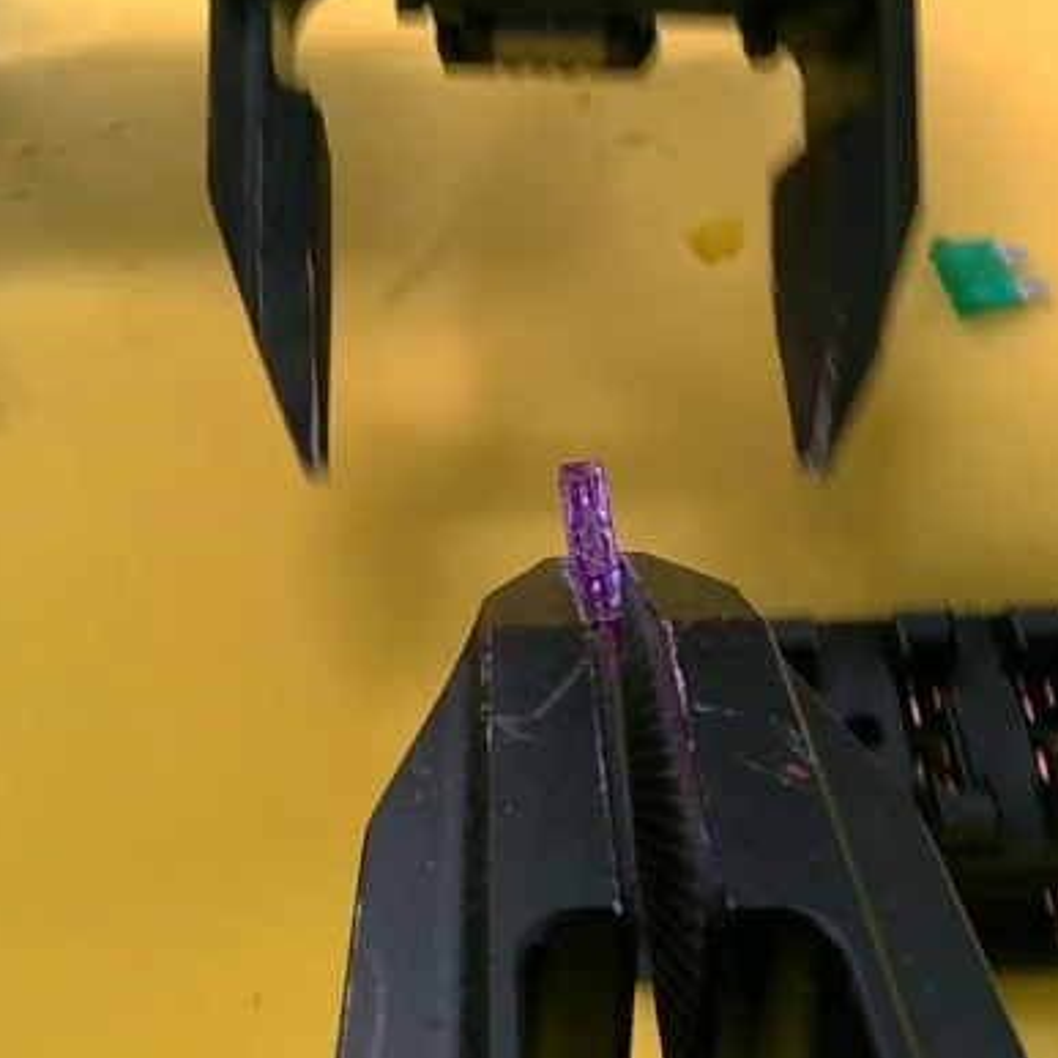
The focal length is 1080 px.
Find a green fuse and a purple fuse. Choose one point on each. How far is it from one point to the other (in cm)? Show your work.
Green fuse: at (985, 274), depth ≈ 20.2 cm
Purple fuse: at (586, 529), depth ≈ 10.5 cm
Gap across the image ≈ 9.5 cm
Depth gap = 20.2 − 10.5 = 9.7 cm
Total distance = √(gap across the image² + depth gap²) = √(9.5² + 9.7²) = 13.6 cm
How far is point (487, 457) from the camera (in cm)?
19.8
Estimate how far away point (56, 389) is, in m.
0.227
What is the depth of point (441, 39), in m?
0.185
